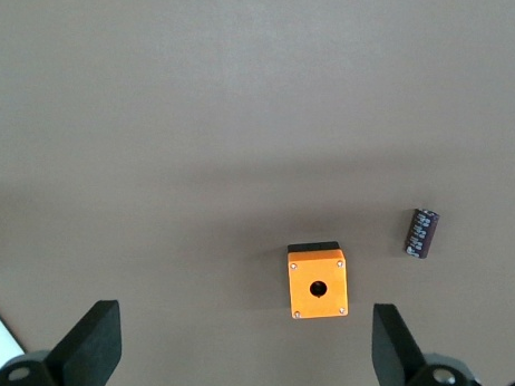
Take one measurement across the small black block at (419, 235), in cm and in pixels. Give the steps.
True size ≈ 6.5 cm
Endpoints: (413, 255), (428, 210)
Size in the image = √((428 − 413)² + (255 − 210)²) = 47 px
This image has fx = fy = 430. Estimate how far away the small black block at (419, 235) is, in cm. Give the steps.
Distance from the camera = focal length × true size / size in the image = 430 × 6.5 / 47 = 59.5 cm
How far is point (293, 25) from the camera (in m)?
0.553
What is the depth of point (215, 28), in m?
0.555
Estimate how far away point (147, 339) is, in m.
0.624
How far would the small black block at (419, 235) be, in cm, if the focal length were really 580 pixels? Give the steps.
Distance from the camera = focal length × true size / size in the image = 580 × 6.5 / 47 = 80.2 cm
